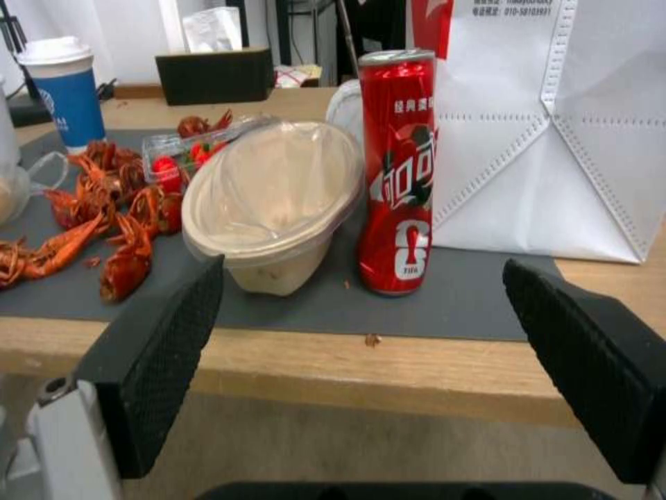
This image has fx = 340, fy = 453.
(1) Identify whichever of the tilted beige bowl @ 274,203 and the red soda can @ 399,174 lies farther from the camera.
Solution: the tilted beige bowl
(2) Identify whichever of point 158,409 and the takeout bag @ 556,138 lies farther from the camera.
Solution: the takeout bag @ 556,138
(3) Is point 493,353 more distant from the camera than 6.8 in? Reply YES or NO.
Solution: YES
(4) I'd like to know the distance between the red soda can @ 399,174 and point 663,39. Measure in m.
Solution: 0.195 m
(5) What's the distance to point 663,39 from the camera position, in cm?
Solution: 23.1 cm
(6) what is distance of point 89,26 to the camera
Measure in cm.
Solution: 78.5 cm
